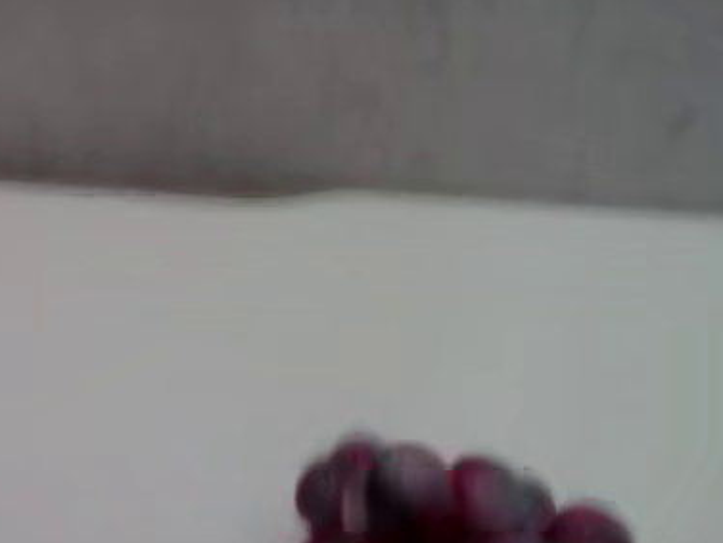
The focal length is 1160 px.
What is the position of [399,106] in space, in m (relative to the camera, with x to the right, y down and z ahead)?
(0.018, -0.078, 0.548)

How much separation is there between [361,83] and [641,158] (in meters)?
0.133

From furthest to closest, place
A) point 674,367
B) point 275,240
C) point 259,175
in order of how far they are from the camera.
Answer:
1. point 259,175
2. point 275,240
3. point 674,367

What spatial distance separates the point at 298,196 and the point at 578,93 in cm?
13.5

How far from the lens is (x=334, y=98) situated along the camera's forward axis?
552mm

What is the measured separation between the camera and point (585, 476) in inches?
13.74

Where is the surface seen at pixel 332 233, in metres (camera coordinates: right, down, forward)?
(-0.012, -0.016, 0.497)

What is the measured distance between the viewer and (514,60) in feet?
1.732

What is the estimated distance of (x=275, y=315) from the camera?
0.429 metres

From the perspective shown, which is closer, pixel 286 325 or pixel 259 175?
pixel 286 325

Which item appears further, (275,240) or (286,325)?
(275,240)

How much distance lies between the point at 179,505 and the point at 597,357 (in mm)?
160

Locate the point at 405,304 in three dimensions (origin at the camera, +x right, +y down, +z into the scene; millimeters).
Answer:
(17, 12, 442)

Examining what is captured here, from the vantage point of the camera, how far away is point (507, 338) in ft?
1.378

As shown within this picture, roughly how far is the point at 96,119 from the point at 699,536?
370mm

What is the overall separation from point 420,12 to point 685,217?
0.489ft

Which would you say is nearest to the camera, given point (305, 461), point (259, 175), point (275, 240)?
point (305, 461)

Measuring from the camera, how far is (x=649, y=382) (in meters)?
0.397

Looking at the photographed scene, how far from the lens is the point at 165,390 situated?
0.381 metres

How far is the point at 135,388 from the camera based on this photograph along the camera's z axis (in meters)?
0.382

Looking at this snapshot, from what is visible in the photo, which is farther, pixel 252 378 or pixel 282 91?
pixel 282 91

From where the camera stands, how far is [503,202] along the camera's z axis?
54.0 centimetres

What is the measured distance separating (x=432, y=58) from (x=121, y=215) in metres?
0.159
